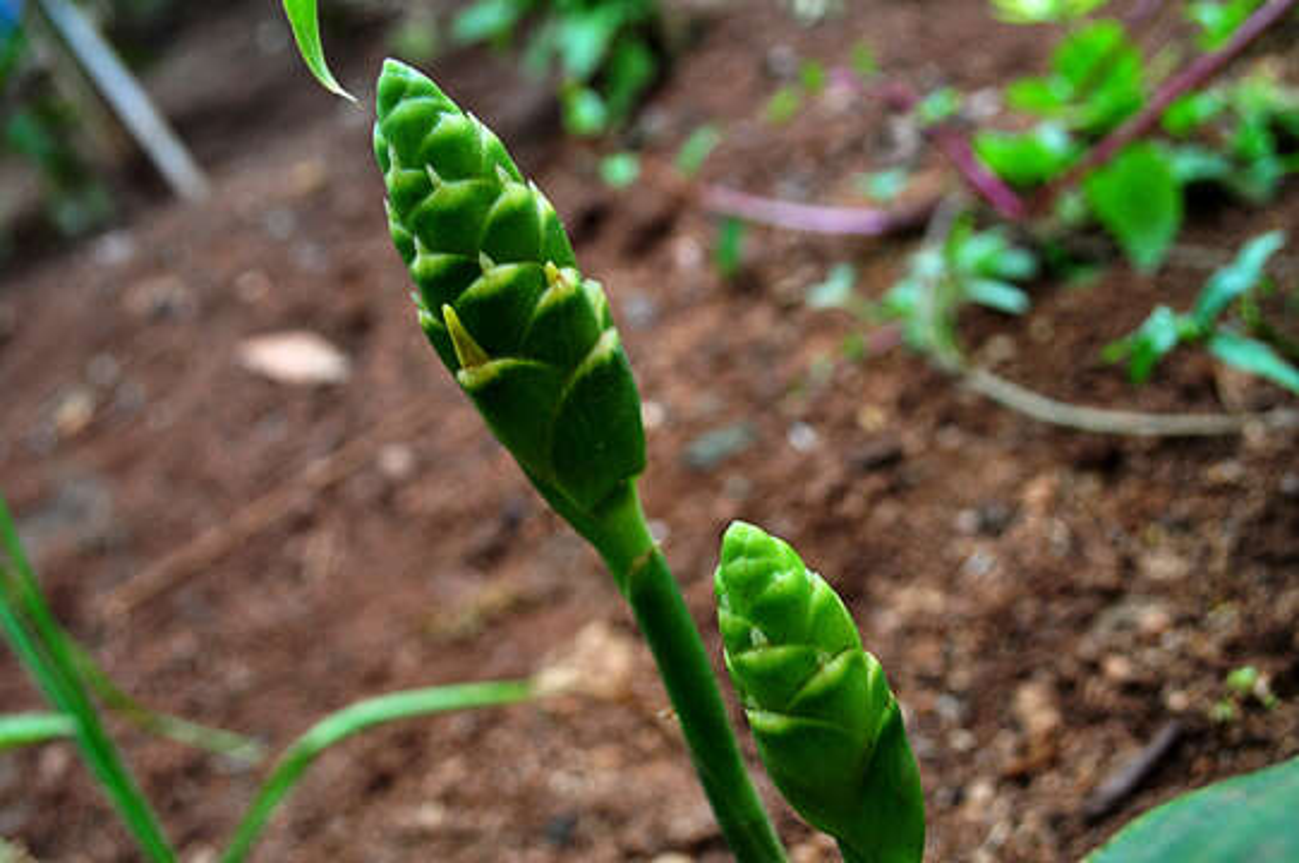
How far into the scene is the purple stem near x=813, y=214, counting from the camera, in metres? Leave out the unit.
0.587
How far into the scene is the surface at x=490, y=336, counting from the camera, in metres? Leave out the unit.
0.293
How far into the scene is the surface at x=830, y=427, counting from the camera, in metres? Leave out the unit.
0.508
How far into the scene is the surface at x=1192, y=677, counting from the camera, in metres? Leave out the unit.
0.385
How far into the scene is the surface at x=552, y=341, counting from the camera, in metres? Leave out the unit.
0.293
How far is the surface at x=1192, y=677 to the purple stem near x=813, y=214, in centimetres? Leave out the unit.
25.5
